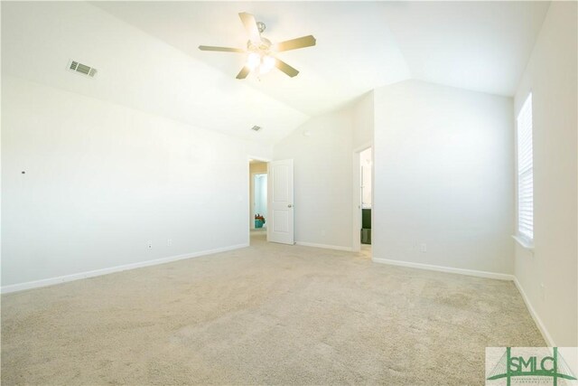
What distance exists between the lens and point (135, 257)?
175 inches

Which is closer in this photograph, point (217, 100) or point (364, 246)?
point (217, 100)

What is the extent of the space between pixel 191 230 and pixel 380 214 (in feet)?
11.7

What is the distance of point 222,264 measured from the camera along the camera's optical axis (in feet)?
15.4

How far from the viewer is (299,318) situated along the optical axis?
2.53 m

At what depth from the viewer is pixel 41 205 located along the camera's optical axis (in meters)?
3.53

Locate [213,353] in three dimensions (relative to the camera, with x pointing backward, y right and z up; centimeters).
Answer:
(-196, -54, -116)

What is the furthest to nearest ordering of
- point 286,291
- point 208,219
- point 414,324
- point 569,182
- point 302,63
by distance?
1. point 208,219
2. point 302,63
3. point 286,291
4. point 414,324
5. point 569,182

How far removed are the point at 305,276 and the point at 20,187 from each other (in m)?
3.84

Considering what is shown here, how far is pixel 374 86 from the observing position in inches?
186

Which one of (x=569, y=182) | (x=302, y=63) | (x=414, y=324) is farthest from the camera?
(x=302, y=63)

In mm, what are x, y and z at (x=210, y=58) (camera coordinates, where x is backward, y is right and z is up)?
(-3836, -1102, 1898)

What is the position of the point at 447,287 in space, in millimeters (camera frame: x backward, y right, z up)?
(-3469, 2022, -1198)

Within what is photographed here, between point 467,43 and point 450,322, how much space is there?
269 cm

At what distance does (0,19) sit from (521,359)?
538 cm

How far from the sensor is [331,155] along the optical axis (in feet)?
20.2

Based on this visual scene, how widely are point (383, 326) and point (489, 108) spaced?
3485mm

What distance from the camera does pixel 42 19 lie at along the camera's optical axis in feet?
9.14

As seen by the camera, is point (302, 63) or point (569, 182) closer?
point (569, 182)

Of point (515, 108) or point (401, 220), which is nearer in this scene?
point (515, 108)

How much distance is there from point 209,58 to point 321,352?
12.5ft

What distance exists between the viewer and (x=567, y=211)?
1698 mm

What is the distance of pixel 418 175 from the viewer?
4426 mm
